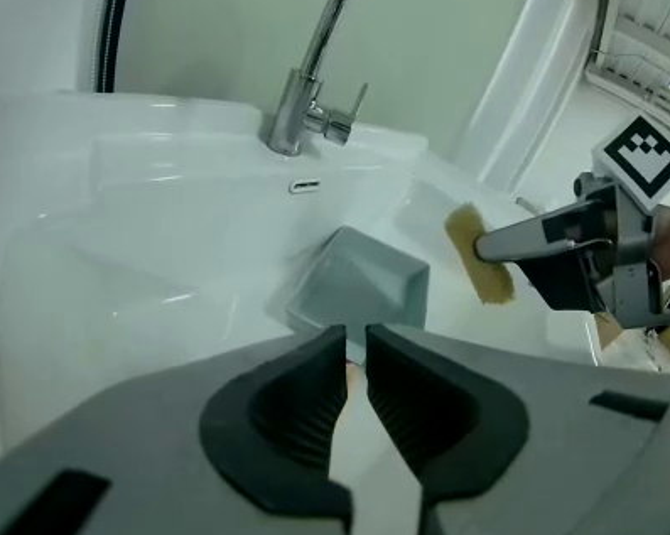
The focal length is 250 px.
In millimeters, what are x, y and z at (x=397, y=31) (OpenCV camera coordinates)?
(162, -611, 472)

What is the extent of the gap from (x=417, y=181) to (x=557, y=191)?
339.0 cm

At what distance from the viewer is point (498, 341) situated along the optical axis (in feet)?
1.223

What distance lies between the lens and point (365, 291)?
38.4 cm

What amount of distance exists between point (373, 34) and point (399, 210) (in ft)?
1.463

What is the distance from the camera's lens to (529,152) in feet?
6.065

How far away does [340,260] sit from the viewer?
0.410 m

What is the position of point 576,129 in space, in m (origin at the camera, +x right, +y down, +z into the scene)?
(2.943, -1.494, 2.017)

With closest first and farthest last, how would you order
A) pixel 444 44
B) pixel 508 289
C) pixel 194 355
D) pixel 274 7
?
1. pixel 508 289
2. pixel 194 355
3. pixel 274 7
4. pixel 444 44

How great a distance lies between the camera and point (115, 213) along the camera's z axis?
0.180 meters

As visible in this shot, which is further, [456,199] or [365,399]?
[456,199]

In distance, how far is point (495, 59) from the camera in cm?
87.6

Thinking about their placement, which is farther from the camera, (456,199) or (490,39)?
(490,39)

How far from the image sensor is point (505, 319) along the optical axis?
16.13 inches

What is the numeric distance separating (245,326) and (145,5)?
46.4 cm

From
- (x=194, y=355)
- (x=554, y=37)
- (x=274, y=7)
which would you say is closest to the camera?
(x=194, y=355)

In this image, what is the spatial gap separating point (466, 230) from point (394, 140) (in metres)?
0.412

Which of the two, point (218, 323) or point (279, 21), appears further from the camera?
point (279, 21)

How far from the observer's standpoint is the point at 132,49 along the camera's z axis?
231 millimetres

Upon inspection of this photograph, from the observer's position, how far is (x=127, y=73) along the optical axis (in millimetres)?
252

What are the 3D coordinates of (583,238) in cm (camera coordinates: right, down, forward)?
(18.9, -1.1, 14.7)

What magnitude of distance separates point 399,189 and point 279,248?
0.287 meters

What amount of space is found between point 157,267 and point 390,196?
410mm
